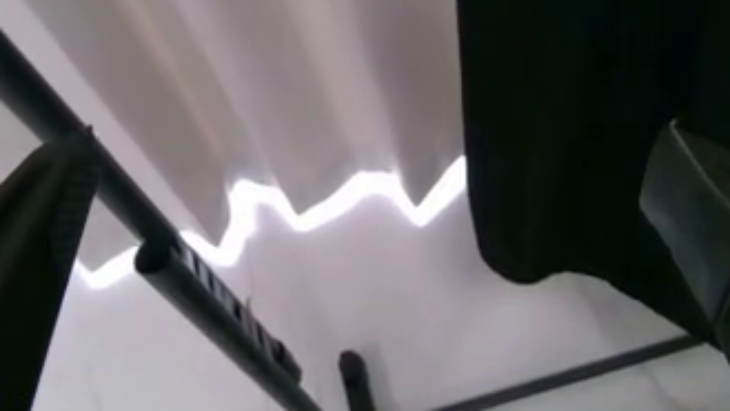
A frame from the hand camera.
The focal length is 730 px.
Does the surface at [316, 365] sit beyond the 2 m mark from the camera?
Nope

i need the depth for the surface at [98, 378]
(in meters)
1.218 m

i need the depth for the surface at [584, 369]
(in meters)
1.092 m

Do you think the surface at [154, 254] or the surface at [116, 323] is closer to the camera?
The surface at [154, 254]

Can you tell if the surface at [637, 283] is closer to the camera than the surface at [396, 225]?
Yep

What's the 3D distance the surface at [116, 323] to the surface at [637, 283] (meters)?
0.904 m

